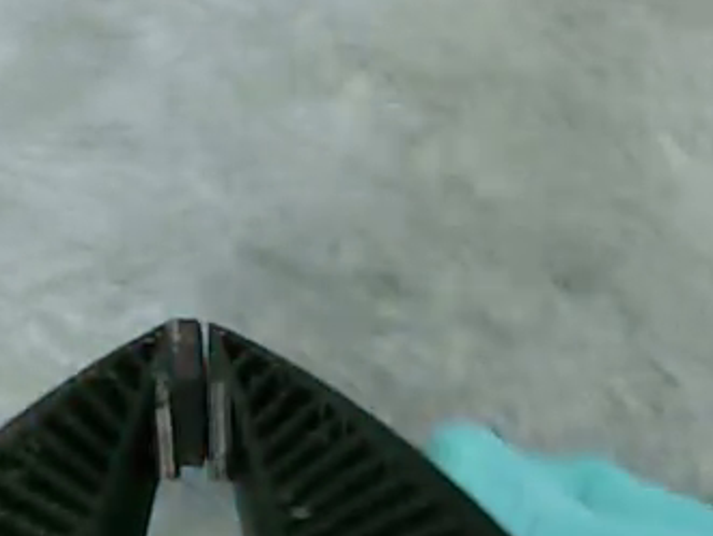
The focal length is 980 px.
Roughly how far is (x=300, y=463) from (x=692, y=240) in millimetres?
86

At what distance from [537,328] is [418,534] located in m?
0.070

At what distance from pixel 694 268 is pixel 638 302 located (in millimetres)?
10

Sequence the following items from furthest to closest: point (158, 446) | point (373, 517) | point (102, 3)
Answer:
point (102, 3) > point (158, 446) > point (373, 517)

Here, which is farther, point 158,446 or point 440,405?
point 440,405

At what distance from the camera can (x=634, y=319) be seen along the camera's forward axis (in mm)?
160

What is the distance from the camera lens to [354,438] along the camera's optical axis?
0.107 meters

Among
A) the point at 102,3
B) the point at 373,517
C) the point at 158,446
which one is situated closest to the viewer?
the point at 373,517

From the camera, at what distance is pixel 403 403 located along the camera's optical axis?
154 millimetres

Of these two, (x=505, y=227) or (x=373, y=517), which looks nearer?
(x=373, y=517)

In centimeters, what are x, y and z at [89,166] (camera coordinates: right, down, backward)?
(-3.9, -1.5, -14.0)

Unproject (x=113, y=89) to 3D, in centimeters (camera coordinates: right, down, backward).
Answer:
(-3.6, -2.6, -14.1)

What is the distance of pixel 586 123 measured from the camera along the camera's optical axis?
0.157 m

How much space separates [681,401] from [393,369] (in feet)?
0.150

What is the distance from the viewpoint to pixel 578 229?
0.158 meters

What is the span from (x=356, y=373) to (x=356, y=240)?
2.0 cm

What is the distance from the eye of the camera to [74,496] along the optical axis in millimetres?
95

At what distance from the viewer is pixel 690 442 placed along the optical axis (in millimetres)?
163

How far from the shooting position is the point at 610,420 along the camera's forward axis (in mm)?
160

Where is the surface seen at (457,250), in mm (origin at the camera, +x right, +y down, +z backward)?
(15, -3, -154)

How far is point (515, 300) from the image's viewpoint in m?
0.157

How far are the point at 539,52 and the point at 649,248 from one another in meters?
0.035
